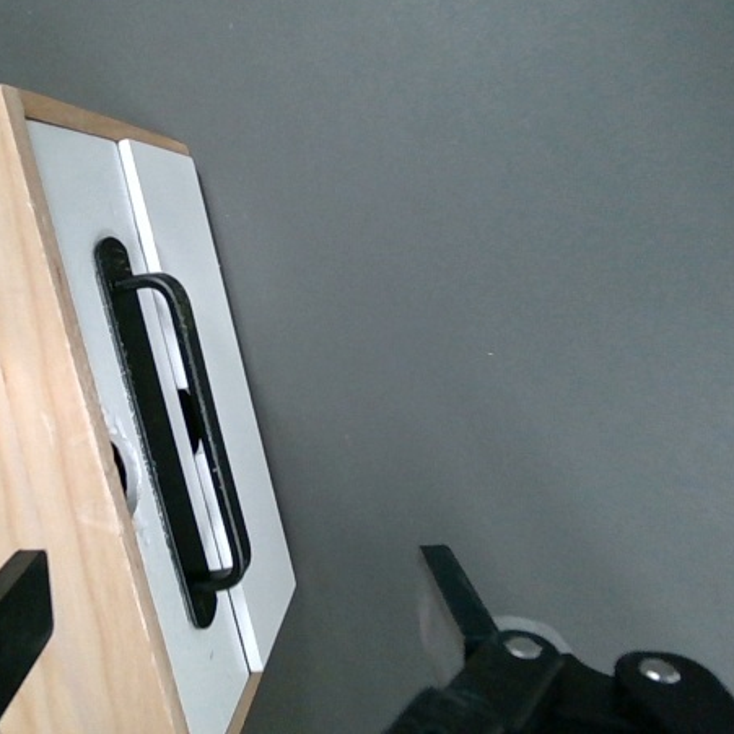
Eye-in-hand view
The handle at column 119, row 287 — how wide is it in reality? Close to 3.9 cm.
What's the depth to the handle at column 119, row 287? Roughly 30.0 cm from the viewpoint.
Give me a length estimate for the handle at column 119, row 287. I'd put the handle at column 119, row 287 at 16.5 cm.
